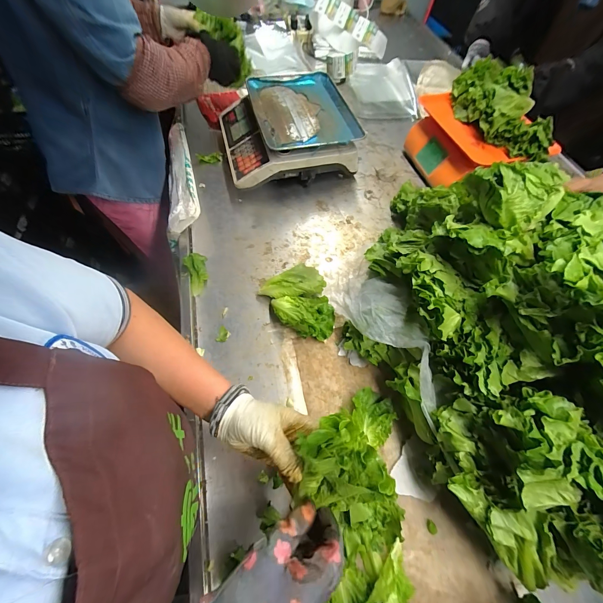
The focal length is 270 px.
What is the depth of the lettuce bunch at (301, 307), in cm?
52.4
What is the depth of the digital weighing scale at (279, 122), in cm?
74.2
